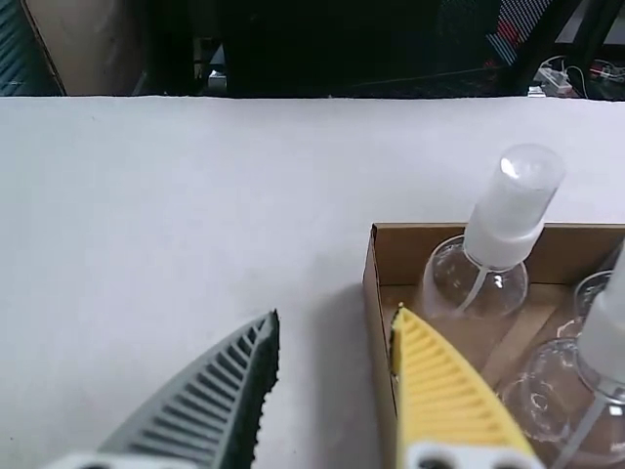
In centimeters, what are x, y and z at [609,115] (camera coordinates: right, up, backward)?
(29.4, 12.0, -43.8)

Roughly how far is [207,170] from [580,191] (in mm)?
306

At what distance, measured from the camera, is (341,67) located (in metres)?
0.631

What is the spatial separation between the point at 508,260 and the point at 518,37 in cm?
57.9

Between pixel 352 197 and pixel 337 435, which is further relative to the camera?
pixel 352 197

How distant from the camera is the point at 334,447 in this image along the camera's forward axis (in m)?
0.221

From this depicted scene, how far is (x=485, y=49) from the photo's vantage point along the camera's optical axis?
2.038 ft

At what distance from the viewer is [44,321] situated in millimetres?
267

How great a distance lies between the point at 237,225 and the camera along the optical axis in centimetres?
32.6

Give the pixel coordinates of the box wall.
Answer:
(377,282)

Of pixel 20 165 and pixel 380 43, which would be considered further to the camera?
pixel 380 43

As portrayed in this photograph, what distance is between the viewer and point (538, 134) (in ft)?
1.355

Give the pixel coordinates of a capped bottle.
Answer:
(489, 264)

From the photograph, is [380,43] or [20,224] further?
[380,43]

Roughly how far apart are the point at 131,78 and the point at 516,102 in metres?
1.300

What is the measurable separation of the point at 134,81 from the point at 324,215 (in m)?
1.343

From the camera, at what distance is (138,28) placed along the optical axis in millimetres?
1463

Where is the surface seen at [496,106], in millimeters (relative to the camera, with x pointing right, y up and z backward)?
(184, 131, -445)

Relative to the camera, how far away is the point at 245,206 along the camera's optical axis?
0.340 metres
